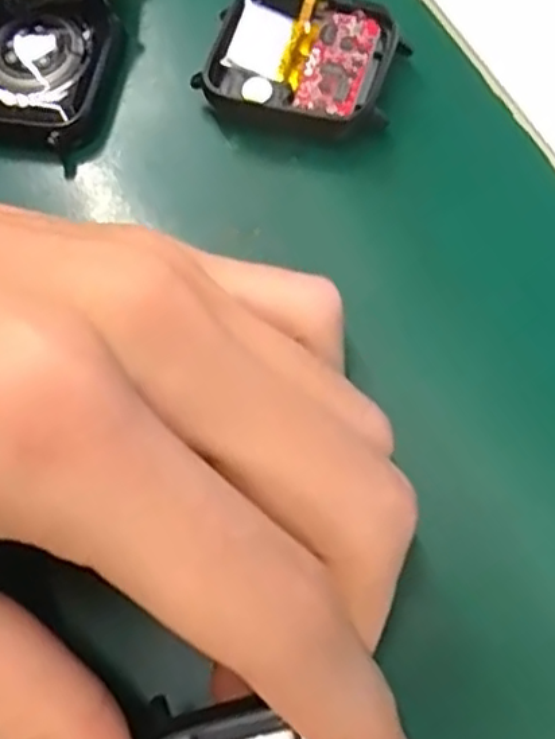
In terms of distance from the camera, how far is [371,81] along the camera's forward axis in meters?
0.19

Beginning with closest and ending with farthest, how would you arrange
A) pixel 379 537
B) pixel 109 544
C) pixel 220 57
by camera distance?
pixel 109 544, pixel 379 537, pixel 220 57

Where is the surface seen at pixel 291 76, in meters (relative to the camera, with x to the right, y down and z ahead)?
(0.003, -0.072, 0.193)

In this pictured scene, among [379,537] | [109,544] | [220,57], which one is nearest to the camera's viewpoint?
[109,544]

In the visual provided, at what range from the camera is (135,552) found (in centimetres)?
9.9

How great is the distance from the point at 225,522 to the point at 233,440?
0.052ft

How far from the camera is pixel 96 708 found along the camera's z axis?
0.12 meters

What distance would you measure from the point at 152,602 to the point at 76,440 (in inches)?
1.03

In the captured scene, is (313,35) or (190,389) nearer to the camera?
(190,389)

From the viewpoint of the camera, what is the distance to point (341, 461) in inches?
4.64

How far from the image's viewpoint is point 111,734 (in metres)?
0.12

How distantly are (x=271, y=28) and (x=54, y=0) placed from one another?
55mm

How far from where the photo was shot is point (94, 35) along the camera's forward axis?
7.95 inches

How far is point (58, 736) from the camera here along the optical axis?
0.387 ft

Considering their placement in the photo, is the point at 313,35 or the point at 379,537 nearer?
the point at 379,537

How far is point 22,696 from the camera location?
0.387 feet

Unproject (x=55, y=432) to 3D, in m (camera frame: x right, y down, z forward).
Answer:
(-0.026, 0.007, 0.092)

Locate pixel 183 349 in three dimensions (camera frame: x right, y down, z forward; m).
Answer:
(-0.013, -0.003, 0.111)

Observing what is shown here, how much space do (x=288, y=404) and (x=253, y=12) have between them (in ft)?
0.40

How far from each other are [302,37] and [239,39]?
0.02 meters

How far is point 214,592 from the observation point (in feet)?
0.34

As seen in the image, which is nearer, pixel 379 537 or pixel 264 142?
pixel 379 537
